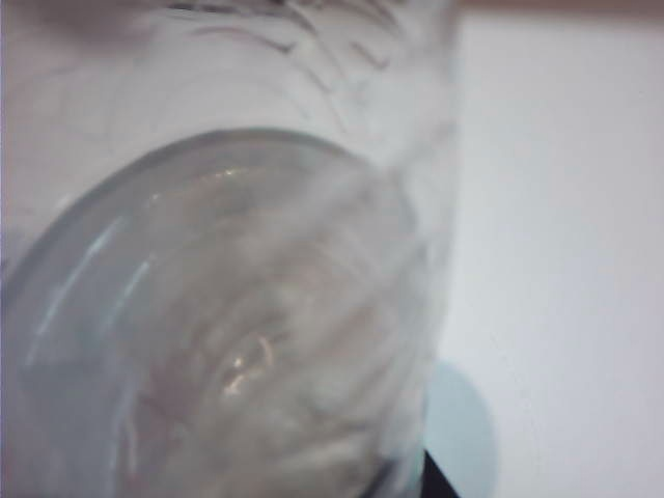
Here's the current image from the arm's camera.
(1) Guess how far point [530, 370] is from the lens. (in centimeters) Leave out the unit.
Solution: 17.7
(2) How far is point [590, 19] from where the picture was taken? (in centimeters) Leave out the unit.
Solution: 34.3
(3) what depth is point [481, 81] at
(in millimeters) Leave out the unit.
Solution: 309
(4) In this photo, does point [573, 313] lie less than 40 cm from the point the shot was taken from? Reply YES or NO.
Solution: YES
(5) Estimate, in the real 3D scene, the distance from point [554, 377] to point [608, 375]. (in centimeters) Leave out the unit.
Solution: 1.9
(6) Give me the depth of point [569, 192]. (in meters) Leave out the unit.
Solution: 0.234
